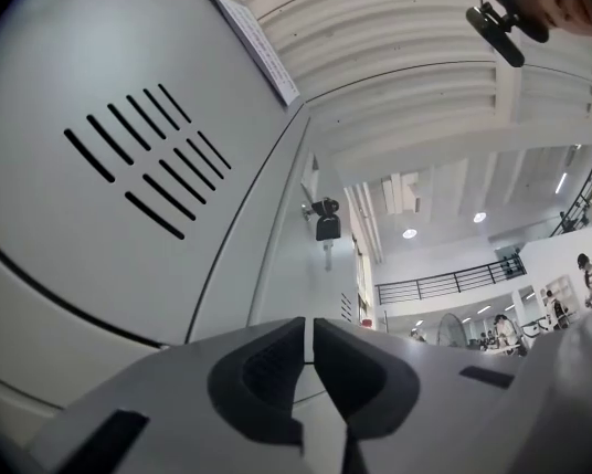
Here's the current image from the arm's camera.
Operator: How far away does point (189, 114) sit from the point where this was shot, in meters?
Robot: 0.07
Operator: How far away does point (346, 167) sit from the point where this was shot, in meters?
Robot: 1.23
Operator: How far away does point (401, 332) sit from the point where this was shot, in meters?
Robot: 4.55
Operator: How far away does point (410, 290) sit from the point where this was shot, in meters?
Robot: 5.05
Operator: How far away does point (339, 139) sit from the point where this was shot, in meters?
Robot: 1.29
